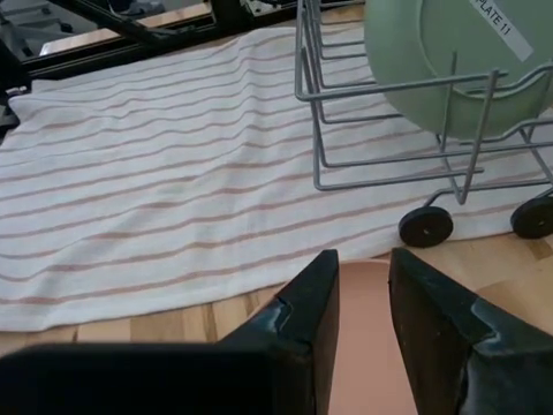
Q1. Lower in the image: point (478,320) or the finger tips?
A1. Point (478,320)

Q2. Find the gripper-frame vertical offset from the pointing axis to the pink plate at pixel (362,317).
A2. Down 12.8 centimetres

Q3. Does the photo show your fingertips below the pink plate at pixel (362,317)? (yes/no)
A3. No

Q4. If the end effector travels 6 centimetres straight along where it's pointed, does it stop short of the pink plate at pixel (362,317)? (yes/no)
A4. Yes

